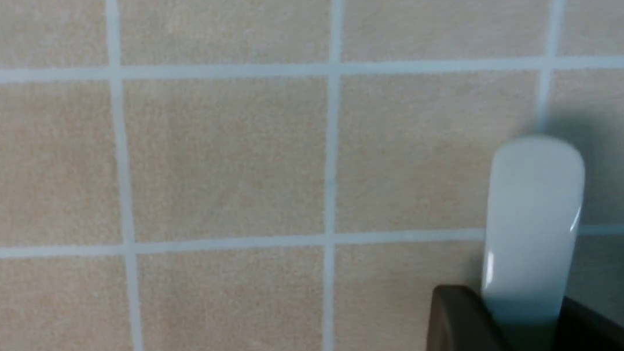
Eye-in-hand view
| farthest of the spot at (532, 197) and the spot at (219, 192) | the spot at (219, 192) |
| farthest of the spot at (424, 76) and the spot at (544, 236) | the spot at (424, 76) |
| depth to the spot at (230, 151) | 126 mm |
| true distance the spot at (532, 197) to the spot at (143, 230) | 89 mm |
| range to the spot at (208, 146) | 125 mm |
